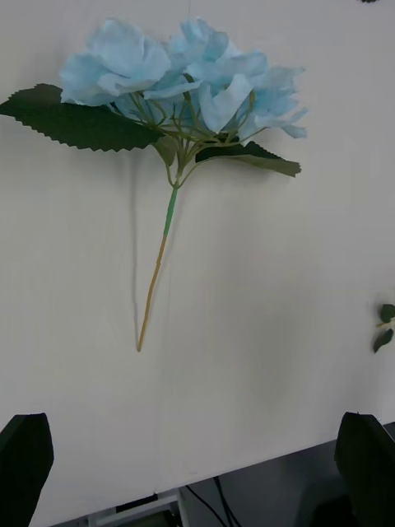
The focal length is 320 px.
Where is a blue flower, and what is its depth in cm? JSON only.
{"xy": [114, 59], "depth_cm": 17.8}
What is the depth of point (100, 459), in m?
0.363
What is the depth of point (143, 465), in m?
0.389
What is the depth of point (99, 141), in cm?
17.4
